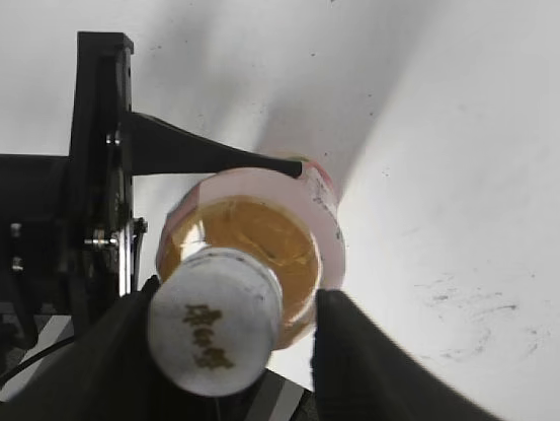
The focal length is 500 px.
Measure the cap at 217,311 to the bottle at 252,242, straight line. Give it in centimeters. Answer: 4.0
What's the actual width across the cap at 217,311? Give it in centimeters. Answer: 2.8
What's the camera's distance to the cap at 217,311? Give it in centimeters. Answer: 10.7
